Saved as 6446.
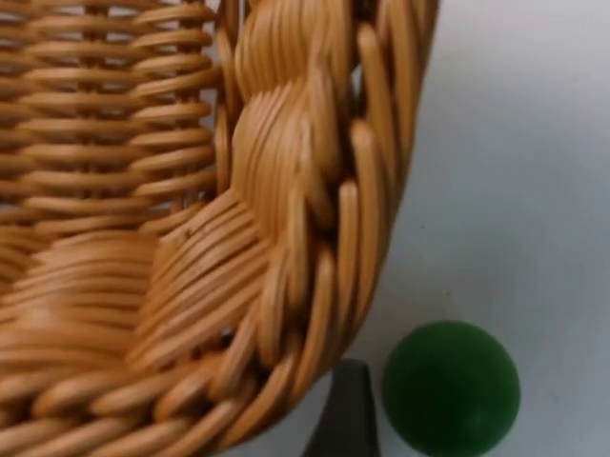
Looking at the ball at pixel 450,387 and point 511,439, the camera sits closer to the ball at pixel 450,387.
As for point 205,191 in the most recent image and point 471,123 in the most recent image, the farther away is point 471,123 in the most recent image.
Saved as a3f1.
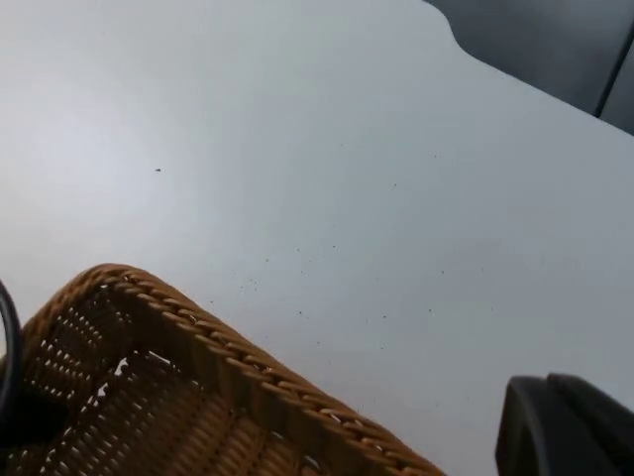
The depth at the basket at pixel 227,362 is 34.6 centimeters.
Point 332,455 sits 34.4 centimeters from the camera.
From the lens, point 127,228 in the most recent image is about 47.2 centimeters away.
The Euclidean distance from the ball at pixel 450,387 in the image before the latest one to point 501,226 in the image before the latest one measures 6.8 centimeters.
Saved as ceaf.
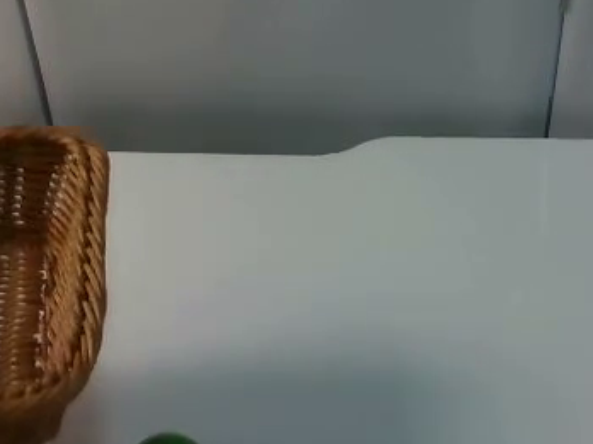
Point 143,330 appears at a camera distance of 63.1 centimeters.
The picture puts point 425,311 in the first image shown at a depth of 21.0 centimeters.
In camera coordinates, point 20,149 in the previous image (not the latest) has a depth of 52.0 centimeters.
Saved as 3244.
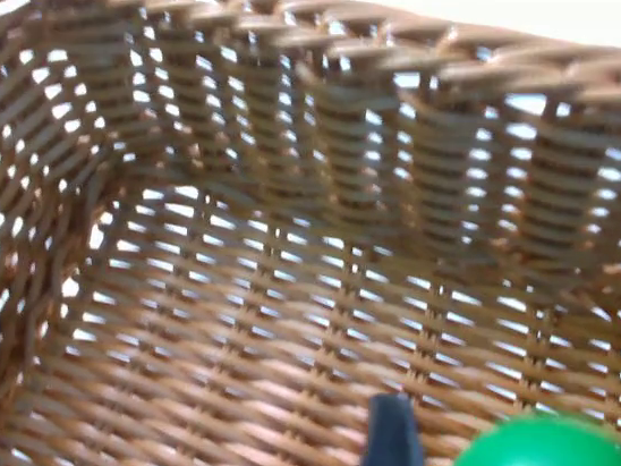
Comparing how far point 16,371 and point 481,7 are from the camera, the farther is point 481,7.
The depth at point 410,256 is 20.5 centimeters.
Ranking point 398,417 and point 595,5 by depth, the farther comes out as point 595,5.
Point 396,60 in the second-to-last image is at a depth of 81.1 centimeters.
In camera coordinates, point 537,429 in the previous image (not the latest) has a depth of 54.8 centimeters.
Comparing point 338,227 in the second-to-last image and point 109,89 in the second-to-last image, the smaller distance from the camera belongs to point 338,227 in the second-to-last image.
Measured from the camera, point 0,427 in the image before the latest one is 43.6 centimeters away.
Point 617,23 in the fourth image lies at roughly 31.6 centimeters from the camera.
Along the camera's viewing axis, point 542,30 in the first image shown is 22.1 centimeters out.
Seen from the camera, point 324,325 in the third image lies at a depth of 62.8 centimeters.
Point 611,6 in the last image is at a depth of 32.1 centimeters.
